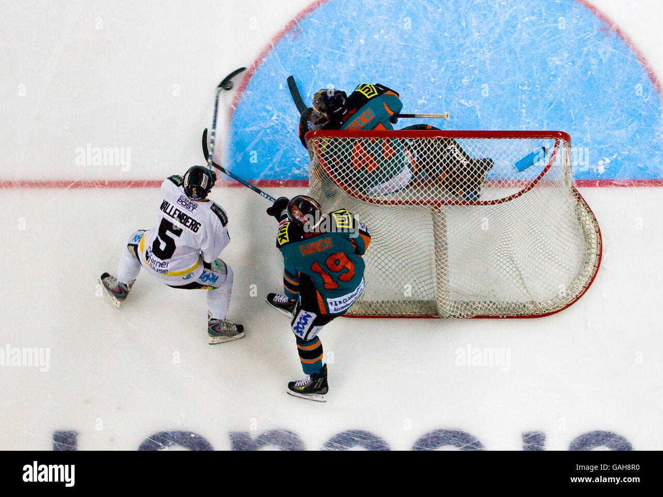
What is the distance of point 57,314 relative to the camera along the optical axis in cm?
705

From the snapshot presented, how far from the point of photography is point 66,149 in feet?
24.2

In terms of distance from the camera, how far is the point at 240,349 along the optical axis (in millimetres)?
6922

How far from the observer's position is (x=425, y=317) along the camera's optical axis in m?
6.82

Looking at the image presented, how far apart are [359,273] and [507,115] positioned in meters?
2.24

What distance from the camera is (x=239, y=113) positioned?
24.3 feet

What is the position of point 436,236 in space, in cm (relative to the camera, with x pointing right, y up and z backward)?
(64, 8, -658)

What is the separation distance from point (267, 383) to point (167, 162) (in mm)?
1673

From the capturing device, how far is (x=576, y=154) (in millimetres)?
7192

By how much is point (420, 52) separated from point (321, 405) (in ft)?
8.30

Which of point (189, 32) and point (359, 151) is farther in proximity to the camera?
point (189, 32)

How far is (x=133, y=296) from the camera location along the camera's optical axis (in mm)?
7062

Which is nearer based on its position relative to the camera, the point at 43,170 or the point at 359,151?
the point at 359,151

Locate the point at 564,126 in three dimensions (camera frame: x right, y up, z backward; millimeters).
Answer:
(1562, 821, -7254)

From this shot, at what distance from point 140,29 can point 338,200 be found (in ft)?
7.44

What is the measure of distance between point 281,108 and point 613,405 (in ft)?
9.59

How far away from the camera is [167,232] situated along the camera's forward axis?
5855 millimetres

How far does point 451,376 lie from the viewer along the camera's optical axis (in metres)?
6.78

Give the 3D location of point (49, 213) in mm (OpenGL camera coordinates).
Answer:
(-1890, 238, -7253)

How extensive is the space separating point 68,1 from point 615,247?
165 inches

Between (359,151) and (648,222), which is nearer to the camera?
(359,151)
